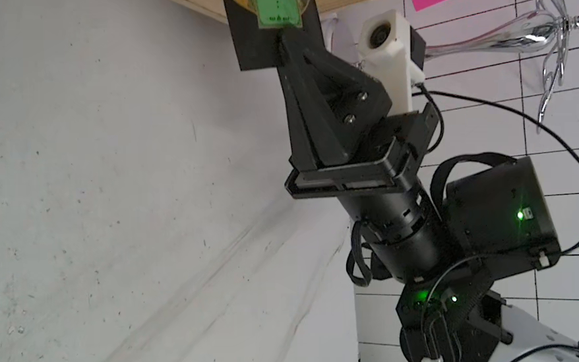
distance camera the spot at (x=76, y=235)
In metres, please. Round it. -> The spot at (x=76, y=235) lies at roughly 0.26 m from the camera.
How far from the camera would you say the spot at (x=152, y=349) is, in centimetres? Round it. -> The depth of the spot at (x=152, y=349) is 30 cm.
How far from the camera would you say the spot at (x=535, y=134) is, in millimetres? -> From the lens, the spot at (x=535, y=134) is about 662 mm away.
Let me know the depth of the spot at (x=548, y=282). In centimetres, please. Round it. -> The spot at (x=548, y=282) lies at roughly 64 cm from the camera.
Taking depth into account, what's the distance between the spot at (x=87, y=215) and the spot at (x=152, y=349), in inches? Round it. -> Measured in 3D, the distance from the spot at (x=87, y=215) to the spot at (x=152, y=349) is 4 in.
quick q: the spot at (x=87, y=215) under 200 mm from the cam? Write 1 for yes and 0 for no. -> 0
